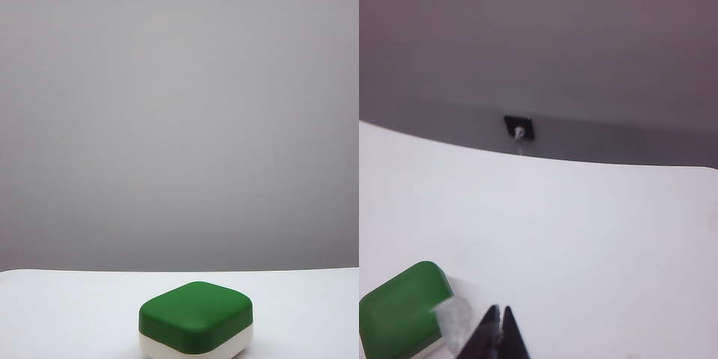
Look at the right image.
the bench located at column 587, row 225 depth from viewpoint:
45.8 cm
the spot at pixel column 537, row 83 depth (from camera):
88.5 cm
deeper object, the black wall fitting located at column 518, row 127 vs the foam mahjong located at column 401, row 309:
The black wall fitting
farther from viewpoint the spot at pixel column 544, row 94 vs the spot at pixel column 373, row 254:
The spot at pixel column 544, row 94
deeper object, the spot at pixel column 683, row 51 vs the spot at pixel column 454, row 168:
The spot at pixel column 683, row 51
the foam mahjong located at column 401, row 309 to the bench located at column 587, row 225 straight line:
24.5 cm
